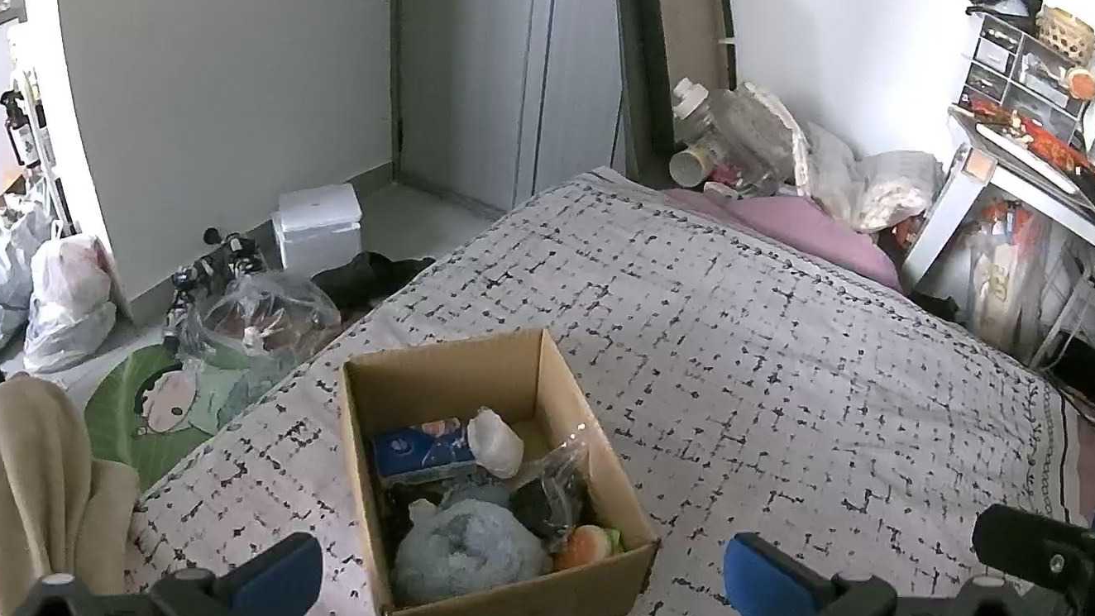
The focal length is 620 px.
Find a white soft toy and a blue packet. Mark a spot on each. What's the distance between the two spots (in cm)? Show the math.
White soft toy: at (497, 441), depth ≈ 43.2 cm
Blue packet: at (417, 448), depth ≈ 44.2 cm
Offset in the image plane ≈ 5.9 cm
Depth offset = 44.2 − 43.2 = 1.0 cm
Straight-line distance = √(offset in the image plane² + depth offset²) = √(5.9² + 1.0²) = 6.0 cm
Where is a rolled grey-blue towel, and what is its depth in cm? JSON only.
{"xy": [466, 556], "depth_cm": 34.2}
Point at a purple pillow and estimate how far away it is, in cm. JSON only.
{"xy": [805, 221], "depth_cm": 78.6}
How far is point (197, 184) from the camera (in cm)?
121.5
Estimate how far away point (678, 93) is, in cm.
85.3
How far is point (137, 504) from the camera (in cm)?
40.7
